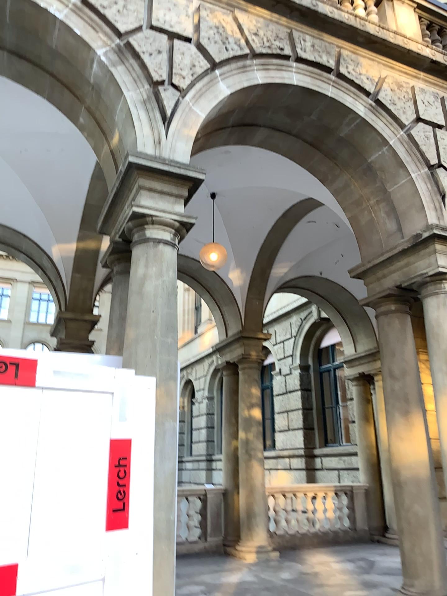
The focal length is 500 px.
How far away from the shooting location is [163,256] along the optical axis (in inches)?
144

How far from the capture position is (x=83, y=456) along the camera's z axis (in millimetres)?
2781

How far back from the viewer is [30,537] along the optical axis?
247 centimetres

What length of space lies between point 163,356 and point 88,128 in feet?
8.48

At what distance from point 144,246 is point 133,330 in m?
0.69

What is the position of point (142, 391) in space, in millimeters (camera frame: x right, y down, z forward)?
(-503, 620, 3092)

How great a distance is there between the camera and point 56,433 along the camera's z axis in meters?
2.69

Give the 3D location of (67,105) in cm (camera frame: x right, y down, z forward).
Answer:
(-147, -177, 469)

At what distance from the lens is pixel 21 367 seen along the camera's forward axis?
2.64 meters

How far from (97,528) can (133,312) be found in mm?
1417

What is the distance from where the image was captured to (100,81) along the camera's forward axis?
411cm

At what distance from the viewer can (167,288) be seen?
3580mm

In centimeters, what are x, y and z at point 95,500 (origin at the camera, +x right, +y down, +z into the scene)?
(-71, 117, 277)

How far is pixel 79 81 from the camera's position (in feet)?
14.3

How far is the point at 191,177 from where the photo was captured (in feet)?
12.6
